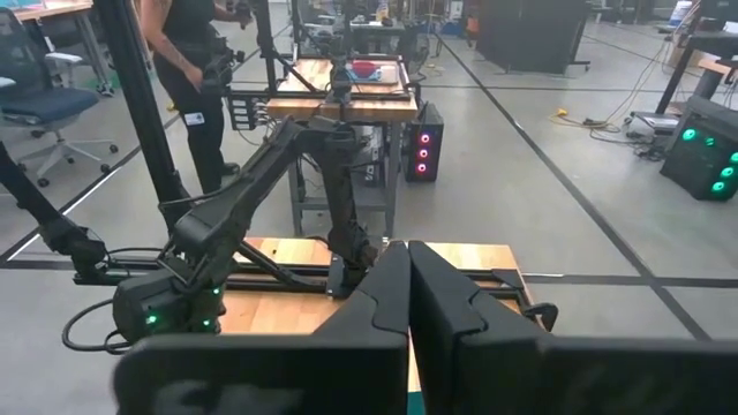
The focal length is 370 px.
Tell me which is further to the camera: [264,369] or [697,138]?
[697,138]

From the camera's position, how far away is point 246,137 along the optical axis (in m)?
3.547

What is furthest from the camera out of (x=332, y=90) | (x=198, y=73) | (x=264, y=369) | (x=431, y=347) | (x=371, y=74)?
(x=371, y=74)

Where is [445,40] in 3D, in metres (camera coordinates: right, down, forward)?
(1.338, -2.810, 6.345)

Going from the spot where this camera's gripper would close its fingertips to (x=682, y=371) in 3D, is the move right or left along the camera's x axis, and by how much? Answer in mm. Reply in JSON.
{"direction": "right", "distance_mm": 19}

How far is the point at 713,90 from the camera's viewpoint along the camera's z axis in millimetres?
3091

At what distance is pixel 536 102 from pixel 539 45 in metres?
1.149

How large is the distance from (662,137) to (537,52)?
2421 millimetres

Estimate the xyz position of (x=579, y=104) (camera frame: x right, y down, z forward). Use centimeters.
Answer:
(266.1, -126.6, 463.9)

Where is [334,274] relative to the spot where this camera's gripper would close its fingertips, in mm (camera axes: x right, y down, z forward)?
(-85, 142, 747)

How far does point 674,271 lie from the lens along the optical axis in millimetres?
2164

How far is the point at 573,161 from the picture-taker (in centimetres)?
333.2

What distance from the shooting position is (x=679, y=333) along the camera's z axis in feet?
5.885

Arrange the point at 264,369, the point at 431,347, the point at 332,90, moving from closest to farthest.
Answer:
1. the point at 264,369
2. the point at 431,347
3. the point at 332,90

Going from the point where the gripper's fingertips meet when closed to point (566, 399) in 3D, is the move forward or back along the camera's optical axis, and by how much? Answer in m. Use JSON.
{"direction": "back", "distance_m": 0.074}

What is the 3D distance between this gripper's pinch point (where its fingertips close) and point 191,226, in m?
0.427

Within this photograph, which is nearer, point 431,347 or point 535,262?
point 431,347

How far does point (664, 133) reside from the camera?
3.602 m

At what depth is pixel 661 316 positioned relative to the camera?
1.887m

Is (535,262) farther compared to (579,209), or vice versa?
(579,209)

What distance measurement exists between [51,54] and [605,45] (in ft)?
22.990

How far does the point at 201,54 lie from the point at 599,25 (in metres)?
6.361

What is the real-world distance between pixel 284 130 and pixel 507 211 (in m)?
2.401

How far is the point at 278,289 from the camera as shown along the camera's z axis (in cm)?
85.3

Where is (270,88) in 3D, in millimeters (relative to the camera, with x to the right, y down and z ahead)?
(-538, -649, 2060)

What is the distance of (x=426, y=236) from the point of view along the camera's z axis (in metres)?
2.412

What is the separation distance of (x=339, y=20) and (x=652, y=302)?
287.3 centimetres
